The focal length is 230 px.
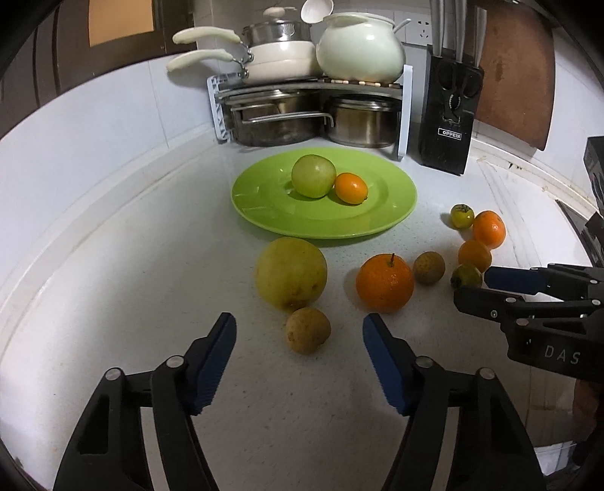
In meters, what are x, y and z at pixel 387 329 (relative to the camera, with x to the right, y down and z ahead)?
(0.038, 0.032, 0.093)

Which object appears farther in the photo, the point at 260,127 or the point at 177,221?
the point at 260,127

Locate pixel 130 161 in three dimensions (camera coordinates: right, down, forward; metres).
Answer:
(-0.311, -0.174, 0.316)

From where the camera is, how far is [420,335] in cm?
14.1

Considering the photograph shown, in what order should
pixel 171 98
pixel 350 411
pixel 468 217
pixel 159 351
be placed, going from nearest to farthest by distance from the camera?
pixel 350 411, pixel 159 351, pixel 468 217, pixel 171 98

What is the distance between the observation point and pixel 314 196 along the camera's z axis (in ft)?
0.816

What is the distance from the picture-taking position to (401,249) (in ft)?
0.662

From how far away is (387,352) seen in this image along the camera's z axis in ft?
0.258

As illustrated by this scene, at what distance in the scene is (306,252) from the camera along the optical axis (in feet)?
0.478

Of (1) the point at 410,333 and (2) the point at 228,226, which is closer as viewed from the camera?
(1) the point at 410,333

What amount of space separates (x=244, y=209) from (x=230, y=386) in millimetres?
166

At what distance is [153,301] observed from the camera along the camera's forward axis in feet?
0.579

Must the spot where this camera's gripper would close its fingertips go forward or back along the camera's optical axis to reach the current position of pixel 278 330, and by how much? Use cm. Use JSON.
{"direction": "forward", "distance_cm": 2.4}

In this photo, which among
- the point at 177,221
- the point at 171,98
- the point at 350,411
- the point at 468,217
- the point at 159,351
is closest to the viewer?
the point at 350,411

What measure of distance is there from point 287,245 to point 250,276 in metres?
0.060

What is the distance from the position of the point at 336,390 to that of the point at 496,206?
1.113ft

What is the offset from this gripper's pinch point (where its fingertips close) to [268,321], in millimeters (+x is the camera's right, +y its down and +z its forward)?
(-22, 12, 30)

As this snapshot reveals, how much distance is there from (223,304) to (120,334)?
0.105 meters

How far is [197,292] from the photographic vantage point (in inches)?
7.16

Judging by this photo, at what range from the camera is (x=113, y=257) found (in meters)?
0.225

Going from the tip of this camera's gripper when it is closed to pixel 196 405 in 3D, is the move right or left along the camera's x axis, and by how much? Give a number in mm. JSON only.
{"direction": "left", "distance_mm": 32}

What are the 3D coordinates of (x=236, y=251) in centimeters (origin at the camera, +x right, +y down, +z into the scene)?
(-5.9, -0.5, 21.5)

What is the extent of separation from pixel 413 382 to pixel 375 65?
1.282 feet

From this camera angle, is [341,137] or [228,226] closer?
[228,226]

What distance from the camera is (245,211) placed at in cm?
22.6

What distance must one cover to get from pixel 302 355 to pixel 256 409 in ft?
0.152

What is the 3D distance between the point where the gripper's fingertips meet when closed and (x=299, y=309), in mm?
8
